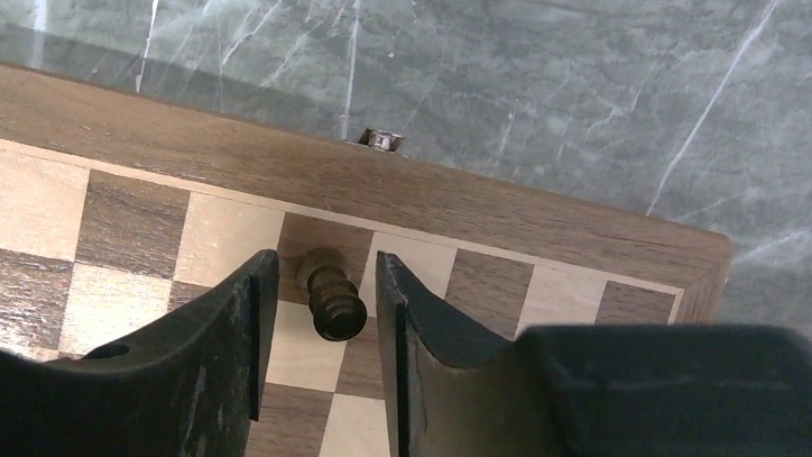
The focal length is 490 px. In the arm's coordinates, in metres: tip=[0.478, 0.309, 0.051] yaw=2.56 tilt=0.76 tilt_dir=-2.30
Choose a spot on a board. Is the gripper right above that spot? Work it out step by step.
Board: pixel (70, 221)
Spot straight below the gripper: (322, 255)
Error right in the picture: about -0.078 m
Error up in the picture: about 0.013 m
Picture right, in the arm's axes = (cos(yaw), sin(yaw)) = (cos(2.56), sin(2.56)) = (-0.836, 0.549)
Picture up, in the arm's axes = (-sin(yaw), cos(yaw)) = (-0.549, -0.836)
Move = error right * picture right + error up * picture up = -0.078 * (-0.836, 0.549) + 0.013 * (-0.549, -0.836) = (0.058, -0.054) m
Goal = tip + move = (0.478, 0.309) + (0.058, -0.054) = (0.536, 0.255) m
Length of the move = sqrt(0.058^2 + (-0.054)^2) = 0.079 m
Lined up (within 0.02 m)? 0.079 >= 0.02, so no
